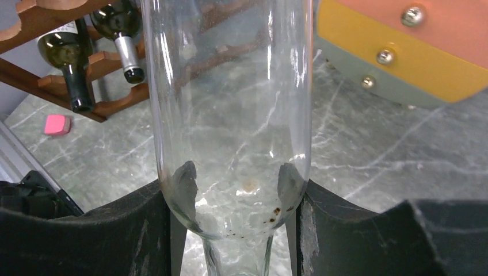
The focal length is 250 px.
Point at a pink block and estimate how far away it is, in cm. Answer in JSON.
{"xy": [57, 123], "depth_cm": 53.4}
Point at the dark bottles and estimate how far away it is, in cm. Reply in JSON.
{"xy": [71, 69], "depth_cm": 38.8}
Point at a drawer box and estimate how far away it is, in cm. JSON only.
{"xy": [414, 57], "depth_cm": 31.1}
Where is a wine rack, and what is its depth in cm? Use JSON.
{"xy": [40, 17], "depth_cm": 29.6}
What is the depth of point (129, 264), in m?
0.067
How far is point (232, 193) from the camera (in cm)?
7.9
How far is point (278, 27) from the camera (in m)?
0.070
